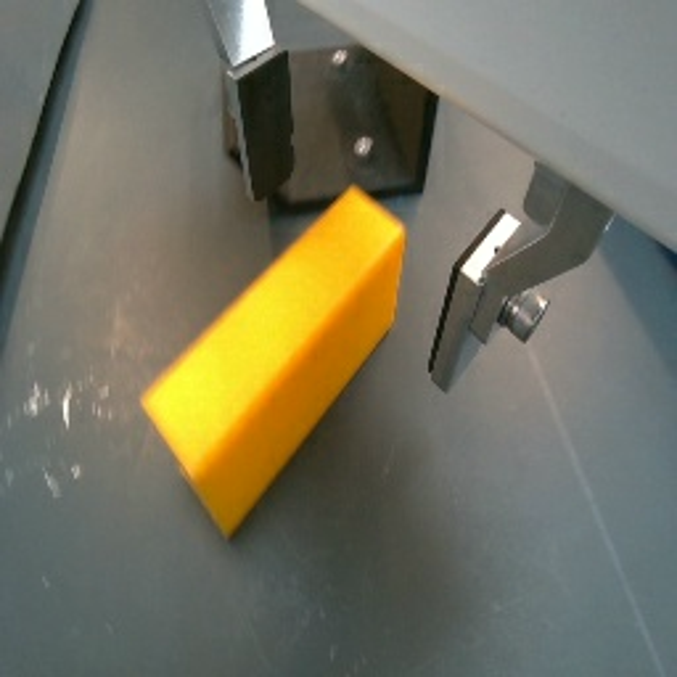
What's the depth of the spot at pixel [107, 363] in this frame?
About 18.7 cm.
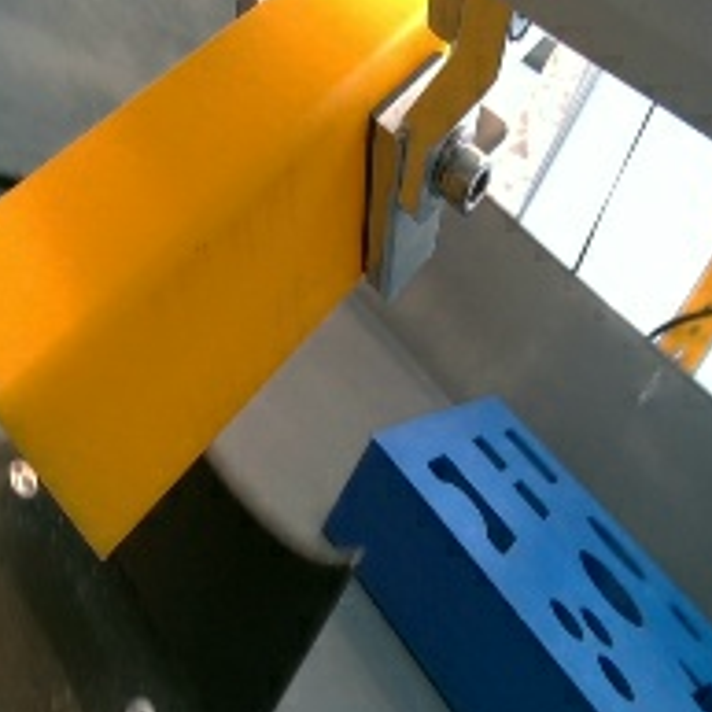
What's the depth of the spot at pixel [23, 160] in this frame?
About 33.5 cm.
